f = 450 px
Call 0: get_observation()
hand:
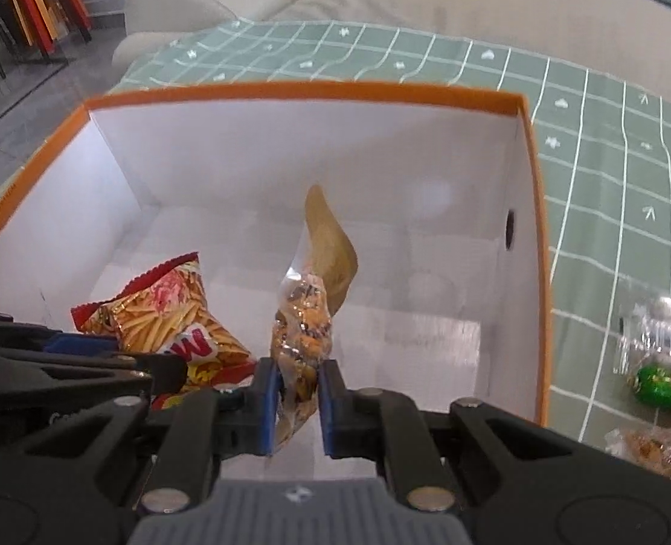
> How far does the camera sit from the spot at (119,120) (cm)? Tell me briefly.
About 28.1 cm from the camera.
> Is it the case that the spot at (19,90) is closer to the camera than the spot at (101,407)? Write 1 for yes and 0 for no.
0
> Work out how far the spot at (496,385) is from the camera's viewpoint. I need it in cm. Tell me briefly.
The depth is 21.6 cm.
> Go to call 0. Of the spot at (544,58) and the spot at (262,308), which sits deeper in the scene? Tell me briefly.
The farther one is the spot at (544,58).
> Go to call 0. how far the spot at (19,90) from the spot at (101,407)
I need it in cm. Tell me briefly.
Close to 246.1 cm.
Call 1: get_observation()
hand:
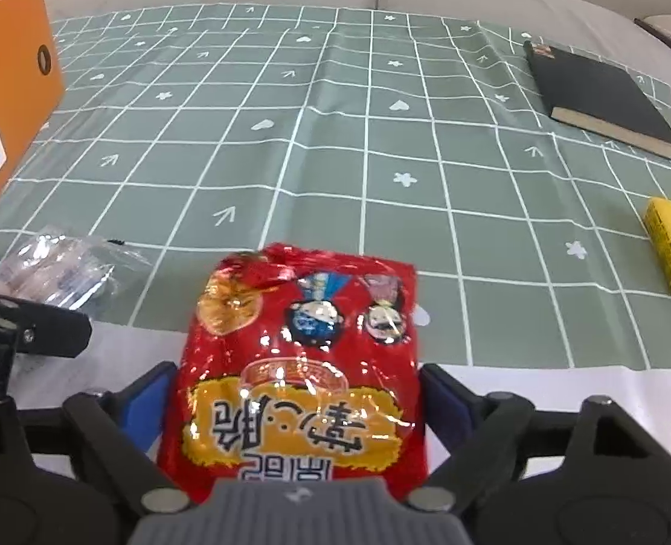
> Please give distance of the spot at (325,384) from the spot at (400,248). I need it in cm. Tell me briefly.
It's about 10.9 cm.
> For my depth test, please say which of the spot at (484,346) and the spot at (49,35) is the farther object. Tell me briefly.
The spot at (49,35), it's more distant.
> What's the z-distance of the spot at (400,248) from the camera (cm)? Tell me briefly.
The camera is 21.7 cm from the spot at (400,248).
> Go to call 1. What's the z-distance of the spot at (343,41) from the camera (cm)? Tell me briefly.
Roughly 43.0 cm.
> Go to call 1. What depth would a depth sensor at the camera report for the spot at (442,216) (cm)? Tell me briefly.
Somewhere near 23.5 cm.
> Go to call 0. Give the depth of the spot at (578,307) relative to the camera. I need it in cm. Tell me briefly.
25.9 cm, roughly.
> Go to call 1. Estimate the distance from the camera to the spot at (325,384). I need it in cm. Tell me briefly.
Somewhere near 12.2 cm.
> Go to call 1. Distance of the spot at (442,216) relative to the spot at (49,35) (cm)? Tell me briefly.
That's roughly 35.0 cm.
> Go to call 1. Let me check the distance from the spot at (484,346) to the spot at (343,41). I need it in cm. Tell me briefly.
Roughly 37.2 cm.
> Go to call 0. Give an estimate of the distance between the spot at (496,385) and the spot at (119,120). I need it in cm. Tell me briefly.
Roughly 29.3 cm in a straight line.
